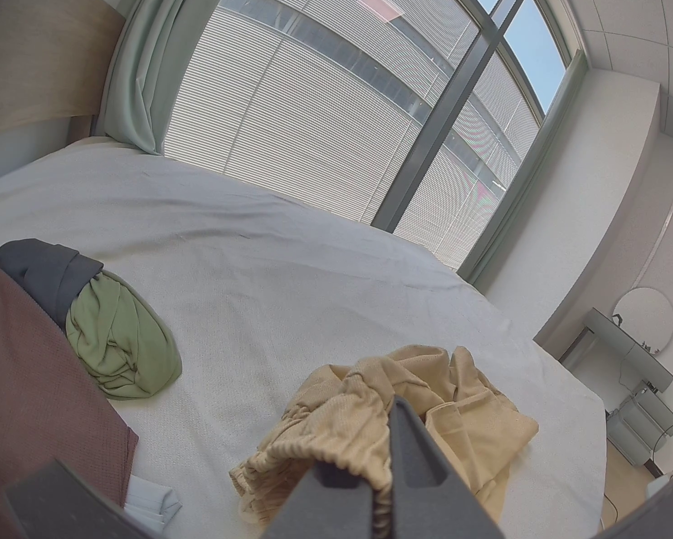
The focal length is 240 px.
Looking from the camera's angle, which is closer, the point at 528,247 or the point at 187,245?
the point at 187,245

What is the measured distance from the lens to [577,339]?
4.670ft

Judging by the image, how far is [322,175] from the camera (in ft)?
4.105

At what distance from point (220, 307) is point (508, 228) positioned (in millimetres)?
2132

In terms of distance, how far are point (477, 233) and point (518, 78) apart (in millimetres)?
1378

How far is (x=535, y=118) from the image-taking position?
143.9 cm

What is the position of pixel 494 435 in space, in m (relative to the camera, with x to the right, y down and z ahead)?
(0.194, 0.216, 0.217)

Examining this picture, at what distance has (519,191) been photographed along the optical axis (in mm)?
1537

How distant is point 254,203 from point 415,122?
112.7cm

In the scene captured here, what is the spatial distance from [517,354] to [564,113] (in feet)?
7.692

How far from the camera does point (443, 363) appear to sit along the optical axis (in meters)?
0.221

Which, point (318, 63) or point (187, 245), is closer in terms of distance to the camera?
point (187, 245)

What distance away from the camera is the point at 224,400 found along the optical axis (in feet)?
0.681

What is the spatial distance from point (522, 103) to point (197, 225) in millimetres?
2377

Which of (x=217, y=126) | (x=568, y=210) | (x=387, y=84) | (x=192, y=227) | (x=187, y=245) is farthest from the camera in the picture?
(x=568, y=210)

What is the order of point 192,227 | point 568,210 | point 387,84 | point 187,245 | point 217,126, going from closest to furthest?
point 187,245 → point 192,227 → point 217,126 → point 387,84 → point 568,210

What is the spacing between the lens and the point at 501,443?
0.692ft

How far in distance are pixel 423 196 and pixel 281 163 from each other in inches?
36.00

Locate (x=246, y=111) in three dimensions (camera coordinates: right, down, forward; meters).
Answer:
(-0.428, -0.709, 0.937)

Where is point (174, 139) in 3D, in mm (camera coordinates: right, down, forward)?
(-725, -559, 861)

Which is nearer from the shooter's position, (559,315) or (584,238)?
(584,238)

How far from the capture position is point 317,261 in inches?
23.21

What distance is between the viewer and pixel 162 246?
35.6 centimetres
